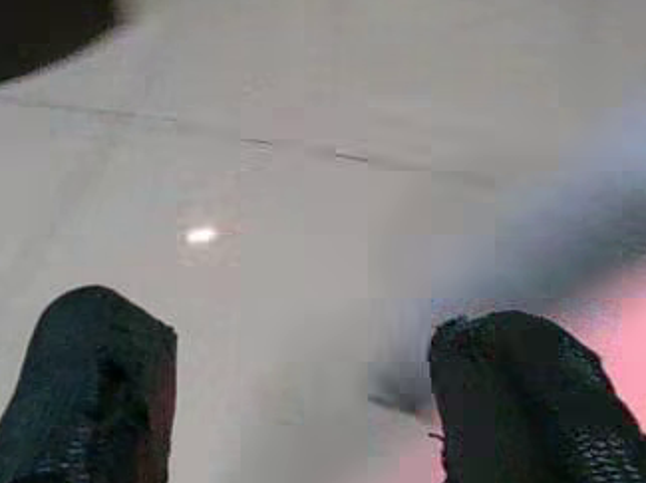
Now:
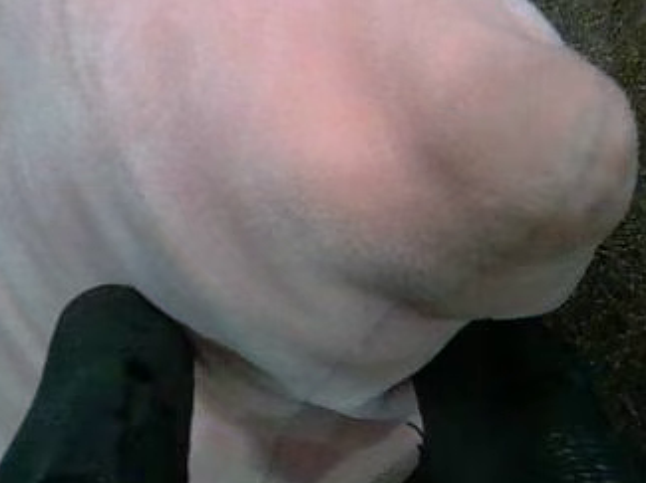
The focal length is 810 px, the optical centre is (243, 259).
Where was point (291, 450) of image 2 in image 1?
out of view
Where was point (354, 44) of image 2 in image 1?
out of view
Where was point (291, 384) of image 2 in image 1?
out of view
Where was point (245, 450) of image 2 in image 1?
out of view
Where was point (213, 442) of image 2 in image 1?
out of view
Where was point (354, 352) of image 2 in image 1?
out of view
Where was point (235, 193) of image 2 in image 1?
out of view
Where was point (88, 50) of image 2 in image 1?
out of view
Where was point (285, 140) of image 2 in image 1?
out of view
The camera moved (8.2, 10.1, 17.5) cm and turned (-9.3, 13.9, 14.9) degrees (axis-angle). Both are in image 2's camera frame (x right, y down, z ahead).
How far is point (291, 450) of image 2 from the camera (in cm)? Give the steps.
Same point in image 1: out of view, so can't triangulate
Depth ≈ 10.8 cm
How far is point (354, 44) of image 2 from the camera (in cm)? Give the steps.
Same point in image 1: out of view, so can't triangulate
Depth ≈ 6.3 cm
